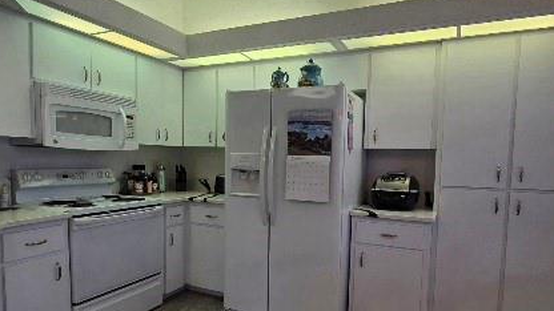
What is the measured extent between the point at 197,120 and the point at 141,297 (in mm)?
1753

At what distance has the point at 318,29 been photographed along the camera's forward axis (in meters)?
2.69

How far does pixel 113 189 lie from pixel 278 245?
1.77 meters

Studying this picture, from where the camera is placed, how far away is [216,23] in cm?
344

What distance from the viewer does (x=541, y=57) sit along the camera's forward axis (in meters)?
2.24

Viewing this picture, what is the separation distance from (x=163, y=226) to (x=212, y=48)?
1.63 m

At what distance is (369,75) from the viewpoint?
2798mm

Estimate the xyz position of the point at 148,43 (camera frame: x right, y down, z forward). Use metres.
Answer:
(-1.05, -0.92, 2.93)

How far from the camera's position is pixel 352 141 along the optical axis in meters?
2.56

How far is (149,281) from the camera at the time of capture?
280 centimetres

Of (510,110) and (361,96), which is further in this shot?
(361,96)

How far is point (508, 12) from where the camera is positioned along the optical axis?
6.95ft

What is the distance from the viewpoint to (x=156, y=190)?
11.7 feet

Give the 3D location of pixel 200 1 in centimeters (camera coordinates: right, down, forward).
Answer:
(-74, -151, 352)

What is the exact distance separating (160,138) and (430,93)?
247cm

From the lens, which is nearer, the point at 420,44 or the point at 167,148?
the point at 420,44

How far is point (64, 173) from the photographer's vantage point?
2.83m

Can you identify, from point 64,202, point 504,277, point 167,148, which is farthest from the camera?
point 167,148

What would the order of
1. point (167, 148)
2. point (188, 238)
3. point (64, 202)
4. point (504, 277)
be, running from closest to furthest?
point (504, 277), point (64, 202), point (188, 238), point (167, 148)

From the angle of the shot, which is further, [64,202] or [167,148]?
[167,148]

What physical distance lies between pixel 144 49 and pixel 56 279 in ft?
6.57

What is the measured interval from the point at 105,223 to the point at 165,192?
1.27 meters

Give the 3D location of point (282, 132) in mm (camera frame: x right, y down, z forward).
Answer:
(52, -165, 2520)
